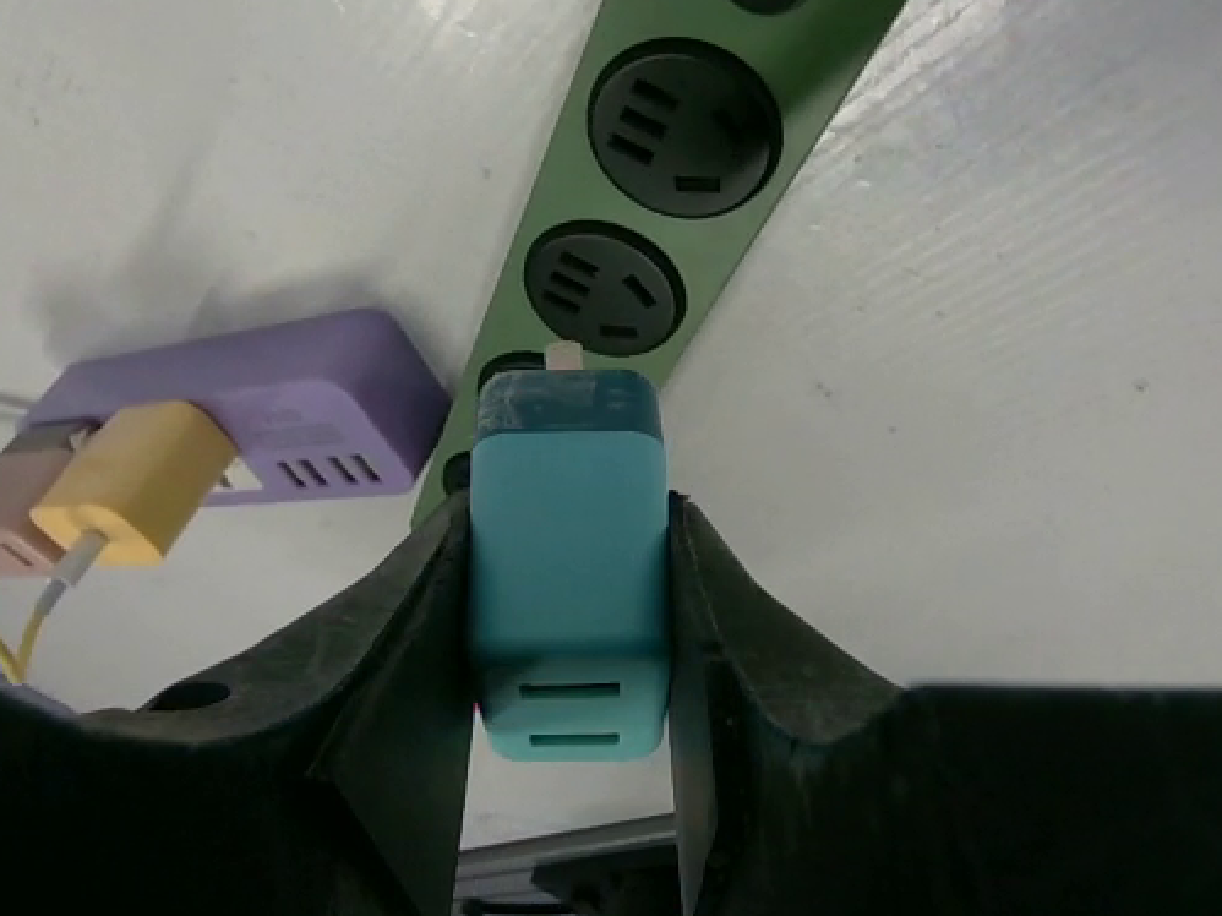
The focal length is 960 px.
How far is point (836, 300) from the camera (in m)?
0.234
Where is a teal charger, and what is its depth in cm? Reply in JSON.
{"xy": [571, 647], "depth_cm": 8.8}
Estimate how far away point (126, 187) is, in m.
0.274
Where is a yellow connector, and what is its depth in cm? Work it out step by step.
Position in the image: (145, 469)
Endpoints: (96, 534), (198, 409)
Size in pixels = √((198 − 96)² + (534 − 409)²) = 161 px
Actual size ≈ 4.5 cm
Depth = focal length × actual size ÷ size in pixels = 960 × 4.5 ÷ 161 = 26.8 cm
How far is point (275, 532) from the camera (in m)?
0.396
